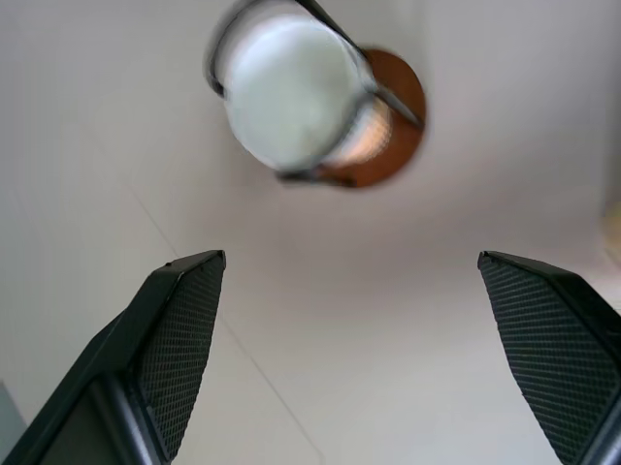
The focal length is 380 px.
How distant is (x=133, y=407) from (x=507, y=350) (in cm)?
8.2

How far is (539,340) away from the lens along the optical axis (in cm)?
7.8

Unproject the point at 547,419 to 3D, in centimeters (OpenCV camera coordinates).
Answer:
(4.8, 3.8, 7.6)

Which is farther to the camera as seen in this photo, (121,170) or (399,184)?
(121,170)

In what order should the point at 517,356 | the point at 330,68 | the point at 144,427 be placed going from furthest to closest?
1. the point at 330,68
2. the point at 517,356
3. the point at 144,427

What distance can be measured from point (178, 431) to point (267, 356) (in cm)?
30.6

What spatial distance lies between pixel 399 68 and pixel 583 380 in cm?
25.0

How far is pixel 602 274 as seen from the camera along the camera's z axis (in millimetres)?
242

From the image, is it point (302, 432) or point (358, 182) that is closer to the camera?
point (358, 182)

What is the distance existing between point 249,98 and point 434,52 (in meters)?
0.143

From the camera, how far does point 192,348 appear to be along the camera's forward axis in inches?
3.08

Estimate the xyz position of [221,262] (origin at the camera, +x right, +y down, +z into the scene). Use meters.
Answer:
(-0.024, 0.007, 0.102)

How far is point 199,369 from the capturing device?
0.084 m

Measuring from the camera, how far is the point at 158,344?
0.063m

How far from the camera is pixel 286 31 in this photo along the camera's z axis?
0.187m

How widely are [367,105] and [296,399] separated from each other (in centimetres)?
28.7

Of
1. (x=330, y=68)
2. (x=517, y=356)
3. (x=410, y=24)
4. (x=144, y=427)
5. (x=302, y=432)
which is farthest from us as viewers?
(x=302, y=432)

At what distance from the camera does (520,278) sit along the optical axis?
8.5cm

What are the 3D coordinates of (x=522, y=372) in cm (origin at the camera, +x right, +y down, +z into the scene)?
(4.8, 3.1, 8.5)

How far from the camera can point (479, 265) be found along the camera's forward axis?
0.350 ft

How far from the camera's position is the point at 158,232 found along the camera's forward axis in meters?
0.394

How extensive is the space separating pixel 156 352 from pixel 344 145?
149mm
